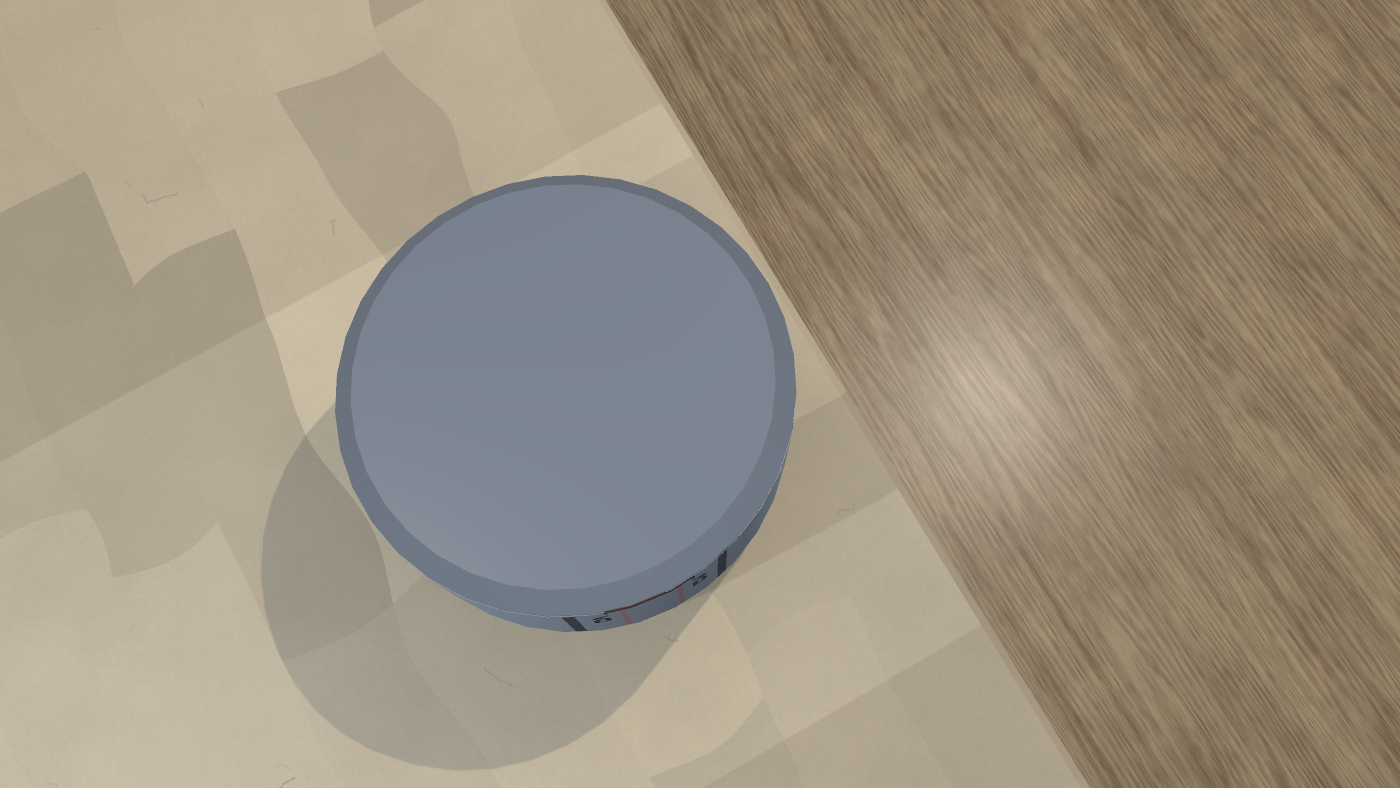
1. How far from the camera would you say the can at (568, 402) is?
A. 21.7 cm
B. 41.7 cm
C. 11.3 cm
A
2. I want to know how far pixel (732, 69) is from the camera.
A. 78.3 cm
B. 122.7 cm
B
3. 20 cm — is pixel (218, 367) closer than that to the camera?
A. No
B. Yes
A
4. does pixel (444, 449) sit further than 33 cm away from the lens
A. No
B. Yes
A
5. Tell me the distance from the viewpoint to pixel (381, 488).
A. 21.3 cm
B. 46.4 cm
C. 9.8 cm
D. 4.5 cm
A
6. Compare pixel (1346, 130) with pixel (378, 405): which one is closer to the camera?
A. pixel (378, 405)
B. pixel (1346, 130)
A
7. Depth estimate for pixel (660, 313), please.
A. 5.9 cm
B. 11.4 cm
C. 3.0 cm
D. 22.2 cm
D
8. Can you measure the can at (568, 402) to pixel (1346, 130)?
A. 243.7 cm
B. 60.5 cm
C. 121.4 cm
C
